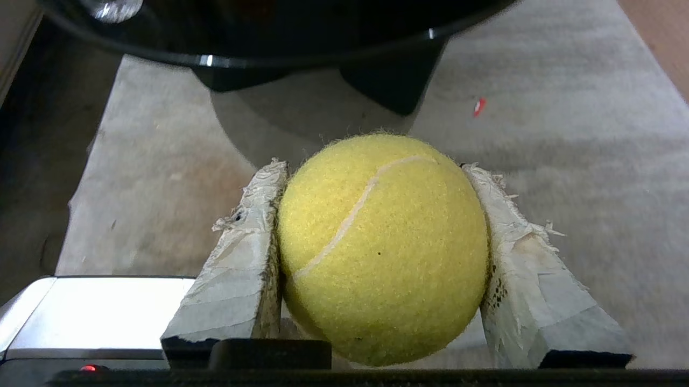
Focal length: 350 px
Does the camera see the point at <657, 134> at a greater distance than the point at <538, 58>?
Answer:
no
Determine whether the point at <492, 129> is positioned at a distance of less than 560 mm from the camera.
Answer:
no
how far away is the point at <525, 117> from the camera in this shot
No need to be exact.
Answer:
877 mm
